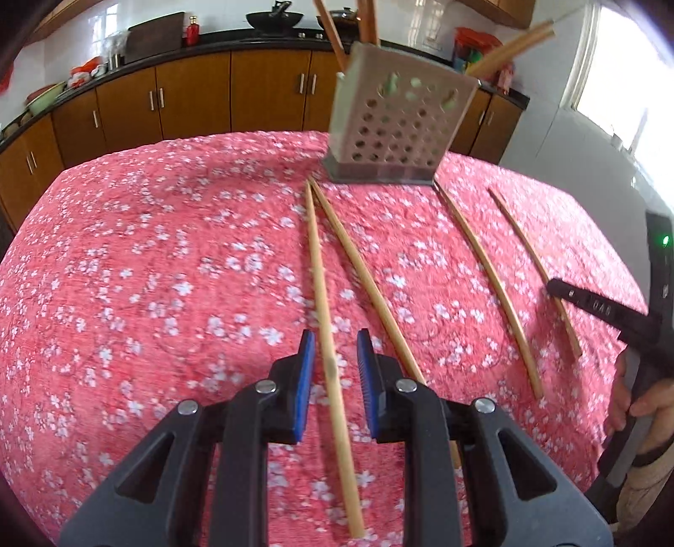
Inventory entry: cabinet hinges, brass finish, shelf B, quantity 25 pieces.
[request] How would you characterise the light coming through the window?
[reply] The light is so bright that the window appears overexposed.
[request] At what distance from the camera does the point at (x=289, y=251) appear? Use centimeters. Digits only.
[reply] 18.4
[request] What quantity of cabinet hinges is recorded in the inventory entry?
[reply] 25 pieces
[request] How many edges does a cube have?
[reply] Twelve edges
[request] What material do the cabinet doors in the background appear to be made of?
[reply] The cabinet doors appear to be made of wood.
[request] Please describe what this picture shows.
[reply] A dark two-jawed gripper with blue tips faces a table on which several thin sticks and a perforated container rest, while a person's hand holds another black device at the right and kitchen cabinets stand behind.
